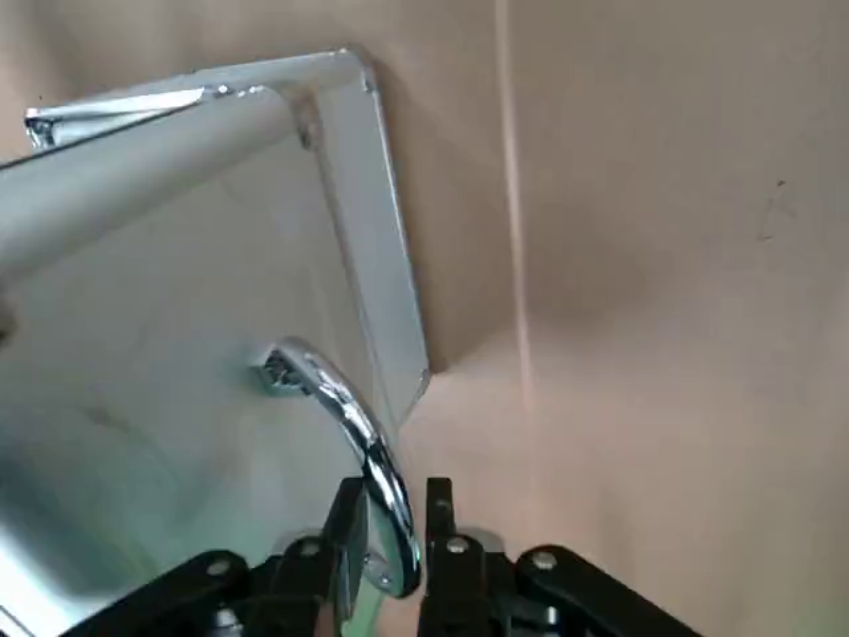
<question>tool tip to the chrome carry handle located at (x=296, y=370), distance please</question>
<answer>0.051 m away.</answer>
